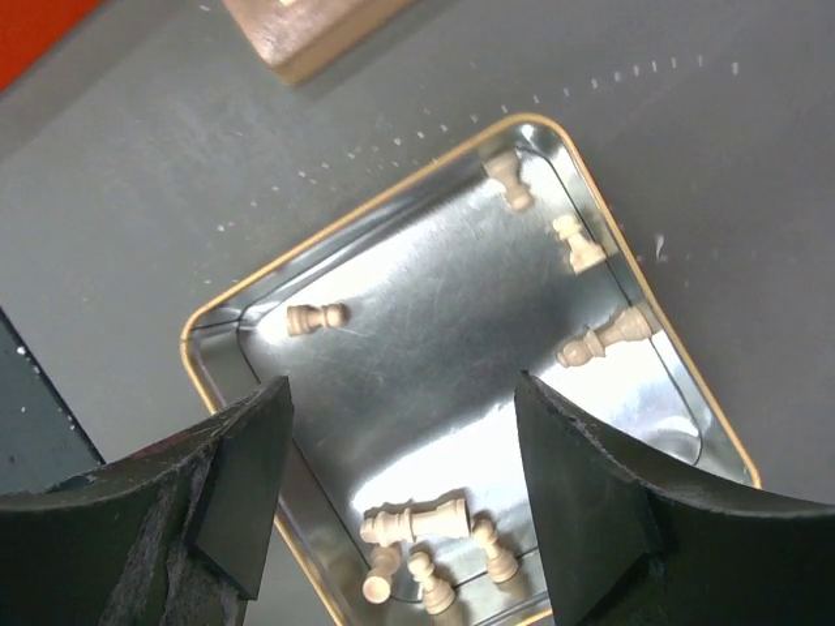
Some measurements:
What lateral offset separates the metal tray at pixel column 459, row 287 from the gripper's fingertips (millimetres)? Right 25 millimetres.
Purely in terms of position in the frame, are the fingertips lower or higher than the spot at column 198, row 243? Lower.
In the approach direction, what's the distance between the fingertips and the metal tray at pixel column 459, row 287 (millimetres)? 93 millimetres.
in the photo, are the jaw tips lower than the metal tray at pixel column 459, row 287 Yes.
